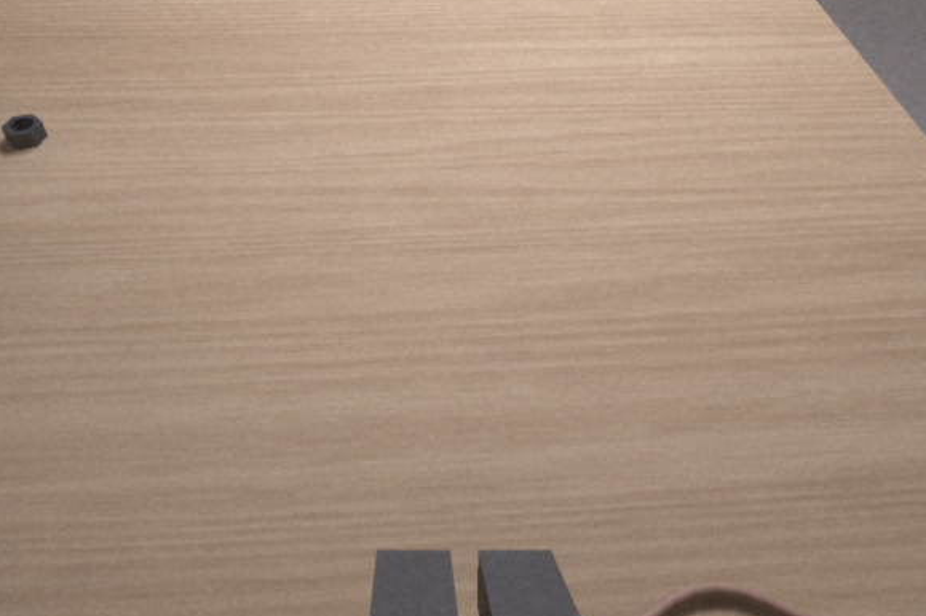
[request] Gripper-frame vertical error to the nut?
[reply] up: 119 mm
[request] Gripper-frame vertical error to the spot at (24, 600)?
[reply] down: 67 mm
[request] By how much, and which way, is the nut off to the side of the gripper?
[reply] left: 228 mm
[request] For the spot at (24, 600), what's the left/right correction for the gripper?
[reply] left: 146 mm
